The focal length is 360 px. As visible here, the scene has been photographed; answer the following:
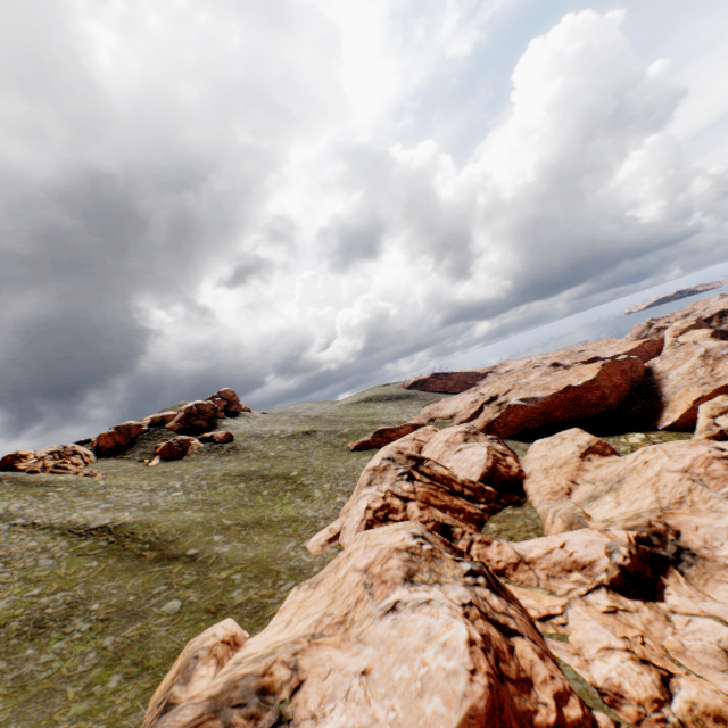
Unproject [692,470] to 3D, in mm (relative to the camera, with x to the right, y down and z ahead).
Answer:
(26991, 8747, 29938)

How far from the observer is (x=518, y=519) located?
34750mm

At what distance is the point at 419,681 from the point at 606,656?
1143 cm

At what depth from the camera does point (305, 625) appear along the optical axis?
20453 millimetres

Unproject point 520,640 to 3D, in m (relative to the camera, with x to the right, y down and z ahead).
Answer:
(7.19, 12.73, 16.73)

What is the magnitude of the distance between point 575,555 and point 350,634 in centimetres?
1770

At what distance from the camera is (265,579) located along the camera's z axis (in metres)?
28.2

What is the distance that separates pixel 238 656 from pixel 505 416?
5234 cm

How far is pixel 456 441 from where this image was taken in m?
48.7

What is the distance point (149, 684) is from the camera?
19969 mm

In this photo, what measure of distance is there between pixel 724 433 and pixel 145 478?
76.9 meters

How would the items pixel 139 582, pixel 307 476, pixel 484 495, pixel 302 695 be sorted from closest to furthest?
pixel 302 695 < pixel 139 582 < pixel 484 495 < pixel 307 476

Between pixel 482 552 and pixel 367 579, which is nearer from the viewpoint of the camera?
pixel 367 579

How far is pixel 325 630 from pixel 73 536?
28947 millimetres

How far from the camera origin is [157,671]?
2072cm

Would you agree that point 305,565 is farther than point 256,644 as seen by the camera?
Yes

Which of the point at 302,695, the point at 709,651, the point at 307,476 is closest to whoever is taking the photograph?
the point at 302,695

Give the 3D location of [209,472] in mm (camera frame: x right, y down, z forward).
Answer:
(-23302, 16423, 55031)

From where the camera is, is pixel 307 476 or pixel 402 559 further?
pixel 307 476

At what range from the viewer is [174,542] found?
33.4 m

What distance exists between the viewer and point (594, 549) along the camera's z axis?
85.5 feet

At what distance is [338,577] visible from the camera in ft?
77.3

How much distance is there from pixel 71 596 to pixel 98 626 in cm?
468
